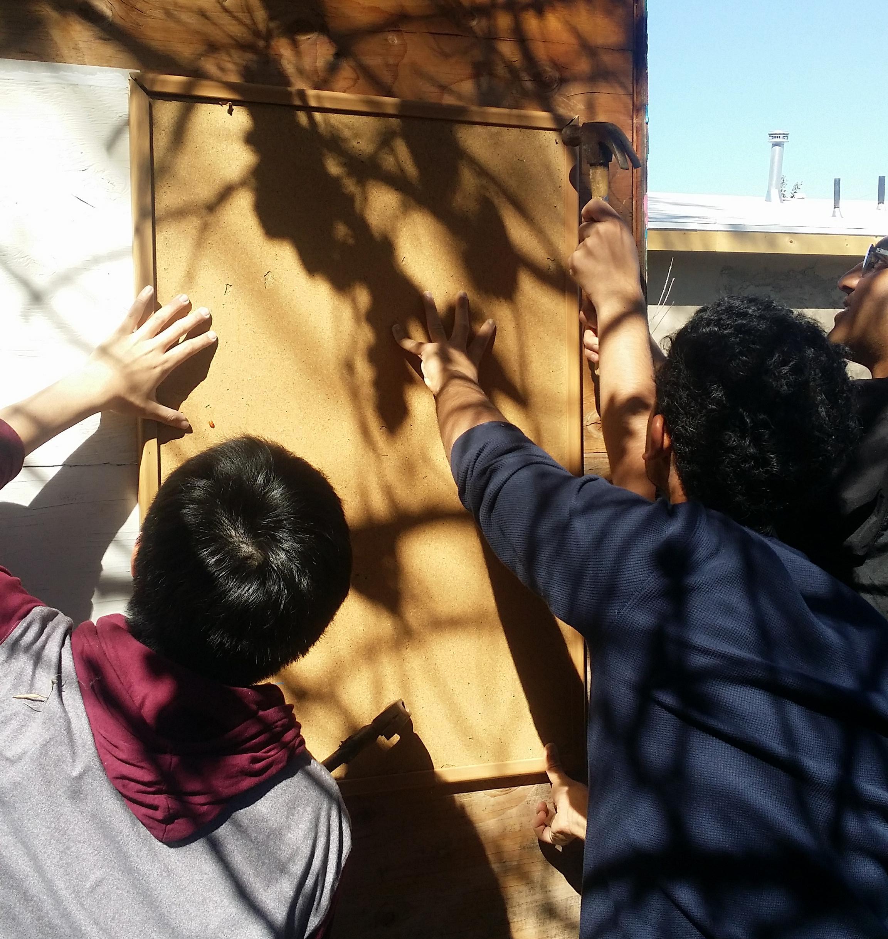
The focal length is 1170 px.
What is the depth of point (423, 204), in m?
1.563
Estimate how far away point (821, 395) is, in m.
1.250
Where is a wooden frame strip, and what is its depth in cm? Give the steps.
Location: (145, 262)
Edge pixels: (137, 82), (141, 521)
Apparent size = √((141 - 137)² + (521 - 82)²) = 439 px
Actual size ≈ 54.7 cm
Distance from the camera = focal length · actual size / apparent size = 1170 · 54.7 / 439 = 145.8 cm
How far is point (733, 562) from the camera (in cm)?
117.1
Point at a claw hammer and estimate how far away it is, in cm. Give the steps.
Location: (370, 734)
Edge pixels: (324, 766), (406, 709)
Apparent size = √((406 - 324)² + (766 - 709)²) = 100 px
Actual size ≈ 13.1 cm
Distance from the camera = focal length · actual size / apparent size = 1170 · 13.1 / 100 = 153.3 cm
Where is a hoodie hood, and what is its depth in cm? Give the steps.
Location: (177, 730)
Edge pixels: (71, 647), (259, 784)
Apparent size = √((259 - 71)² + (784 - 647)²) = 233 px
Actual size ≈ 22.6 cm
Distance from the camera = focal length · actual size / apparent size = 1170 · 22.6 / 233 = 113.5 cm
